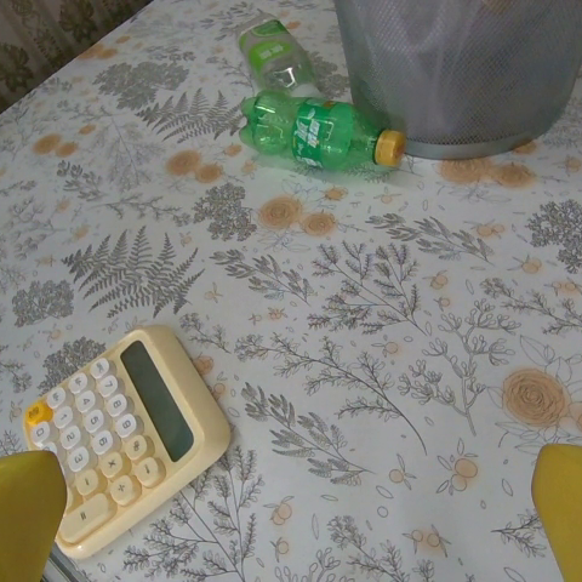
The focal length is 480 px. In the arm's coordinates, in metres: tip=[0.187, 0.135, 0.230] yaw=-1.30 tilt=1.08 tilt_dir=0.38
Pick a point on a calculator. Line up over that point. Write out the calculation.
Calculator: pixel (135, 424)
Spot straight below the gripper: (376, 575)
Gap right in the picture: about -0.151 m
Gap up in the picture: about 0.092 m
Picture right, in the arm's axes = (cos(yaw), sin(yaw)) = (cos(-1.30), sin(-1.30)) = (0.267, -0.964)
Picture up, in the arm's axes = (-sin(yaw), cos(yaw)) = (0.964, 0.267)
Move = gap right * picture right + gap up * picture up = -0.151 * (0.267, -0.964) + 0.092 * (0.964, 0.267) = (0.048, 0.170) m
New position = tip + move = (0.187, 0.135) + (0.048, 0.170) = (0.235, 0.305) m
Length of the move = sqrt(0.048^2 + 0.170^2) = 0.177 m
Already lined up (within 0.02 m)? 0.177 >= 0.02, so no
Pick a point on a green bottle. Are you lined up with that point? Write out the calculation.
Green bottle: pixel (318, 132)
Spot straight below the gripper: (376, 575)
Gap right in the picture: about -0.008 m
Gap up in the picture: about 0.333 m
Picture right, in the arm's axes = (cos(yaw), sin(yaw)) = (cos(-1.30), sin(-1.30)) = (0.267, -0.964)
Picture up, in the arm's axes = (-sin(yaw), cos(yaw)) = (0.964, 0.267)
Move = gap right * picture right + gap up * picture up = -0.008 * (0.267, -0.964) + 0.333 * (0.964, 0.267) = (0.319, 0.097) m
New position = tip + move = (0.187, 0.135) + (0.319, 0.097) = (0.506, 0.232) m
Length of the move = sqrt(0.319^2 + 0.097^2) = 0.333 m
Lined up (within 0.02 m)? 0.333 >= 0.02, so no
